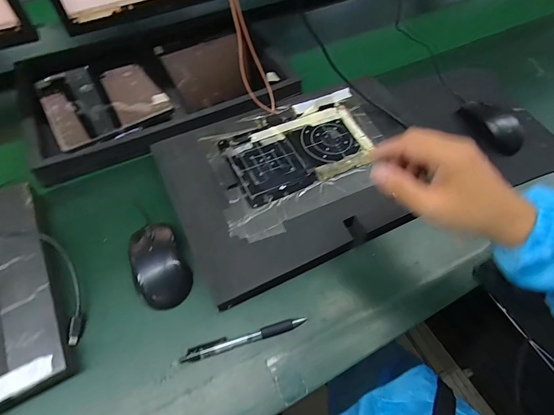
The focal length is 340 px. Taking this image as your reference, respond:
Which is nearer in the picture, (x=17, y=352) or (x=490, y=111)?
(x=17, y=352)

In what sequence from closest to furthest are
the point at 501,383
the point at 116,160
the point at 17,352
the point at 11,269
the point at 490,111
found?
the point at 17,352, the point at 11,269, the point at 116,160, the point at 490,111, the point at 501,383

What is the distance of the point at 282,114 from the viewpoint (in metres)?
0.53

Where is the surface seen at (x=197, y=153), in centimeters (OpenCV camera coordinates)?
(-11.3, -7.8, 48.3)

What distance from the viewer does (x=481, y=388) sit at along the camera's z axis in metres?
0.84

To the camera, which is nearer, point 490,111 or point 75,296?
point 75,296

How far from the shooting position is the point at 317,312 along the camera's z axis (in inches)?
15.77

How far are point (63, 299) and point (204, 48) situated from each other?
47.1 centimetres

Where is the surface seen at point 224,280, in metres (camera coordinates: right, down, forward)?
(-0.060, 0.084, 0.390)

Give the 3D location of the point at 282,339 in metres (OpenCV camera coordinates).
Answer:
(0.006, 0.148, 0.378)

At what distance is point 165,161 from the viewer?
0.47 m

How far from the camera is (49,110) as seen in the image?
1.722 ft

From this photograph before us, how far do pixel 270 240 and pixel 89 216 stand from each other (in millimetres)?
248

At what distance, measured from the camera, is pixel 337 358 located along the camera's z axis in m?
0.37

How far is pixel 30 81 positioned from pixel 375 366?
77.0cm

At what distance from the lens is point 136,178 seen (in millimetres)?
479

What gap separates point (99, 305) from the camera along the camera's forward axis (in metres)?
0.41

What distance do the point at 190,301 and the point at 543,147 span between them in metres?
0.60

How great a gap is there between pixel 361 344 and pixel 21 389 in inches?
13.66

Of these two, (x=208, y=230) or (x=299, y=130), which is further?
(x=299, y=130)

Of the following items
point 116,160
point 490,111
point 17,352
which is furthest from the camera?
point 490,111

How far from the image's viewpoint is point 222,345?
370 mm

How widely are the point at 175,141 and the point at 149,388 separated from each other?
31.7 cm
